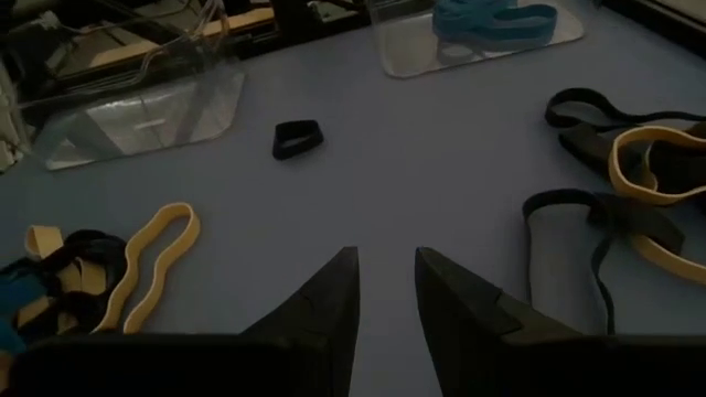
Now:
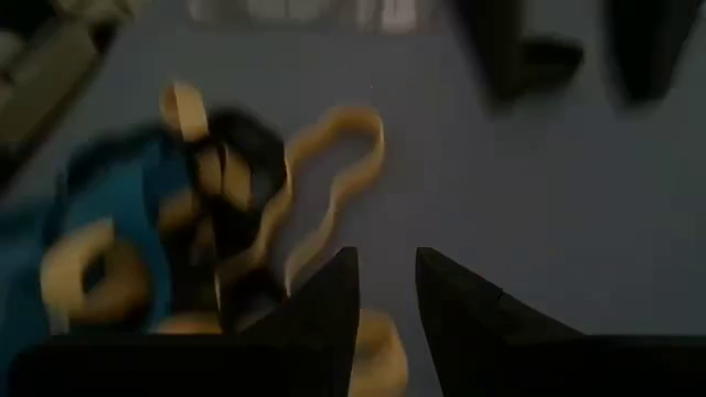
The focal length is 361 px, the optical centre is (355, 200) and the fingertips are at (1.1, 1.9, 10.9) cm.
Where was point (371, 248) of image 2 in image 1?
[195, 300]
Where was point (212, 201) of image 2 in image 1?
[68, 298]
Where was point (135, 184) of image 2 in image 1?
out of view
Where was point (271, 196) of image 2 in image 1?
[118, 281]
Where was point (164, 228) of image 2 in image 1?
[22, 326]
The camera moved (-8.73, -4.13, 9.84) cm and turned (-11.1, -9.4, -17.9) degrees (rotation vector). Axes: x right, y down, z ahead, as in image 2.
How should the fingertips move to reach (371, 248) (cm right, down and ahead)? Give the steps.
Same point in image 1: (195, 300)
Lens distortion: small
Corrected for the turn = (195, 300) rotated by (11.1, 9.4, 17.9) degrees = (253, 185)
Disparity in x = 253 - 371 = -118 px
Pixels from centre = 253 - 355 = -102 px
Depth = (focal length · move right - pixels from centre · move ahead) / disparity = (361 · (-8.73) - (-102) · 9.84) / (-118) = (-3151.53 - (-1003.68)) / (-118) = -2147.85 / (-118) = 18.2 cm
Right of the camera = (x - centre x) · depth / focal length = (371 - 355) · 18.2 / 361 = 0.8 cm
Down from the camera = (y - centre y) · depth / focal length = (248 - 200) · 18.2 / 361 = 2.4 cm
Offset = (right, down, depth) - fingertips = (0.8, 2.4, 18.2) - (1.1, 1.9, 10.9) = (-0.3, 0.5, 7.3) cm
Between the fingers? no
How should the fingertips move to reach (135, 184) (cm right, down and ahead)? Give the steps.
Same point in image 1: out of view, so can't triangulate
Estimated depth ≈ 14.7 cm
Right of the camera = (x - centre x) · depth / focal length = (135 - 355) · 14.7 / 361 = -9.0 cm
Down from the camera = (y - centre y) · depth / focal length = (184 - 200) · 14.7 / 361 = -0.7 cm
Offset = (right, down, depth) - fingertips = (-9.0, -0.7, 14.7) - (1.1, 1.9, 10.9) = (-10.1, -2.6, 3.8) cm
Between the fingers? no
